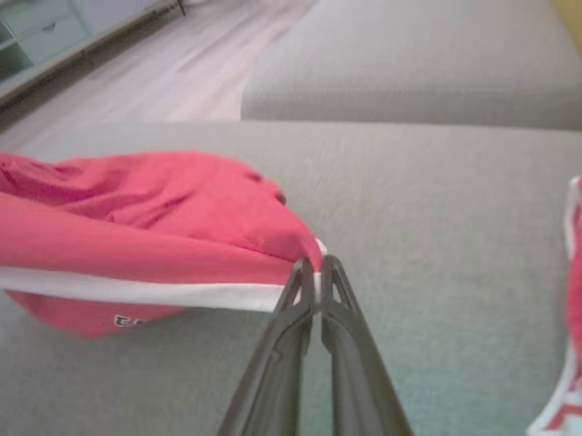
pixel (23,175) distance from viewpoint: 21.3 cm
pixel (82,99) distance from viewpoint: 177.3 cm
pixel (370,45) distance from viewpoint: 50.7 cm
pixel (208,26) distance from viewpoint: 231.9 cm
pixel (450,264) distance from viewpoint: 17.6 cm
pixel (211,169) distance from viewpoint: 21.3 cm
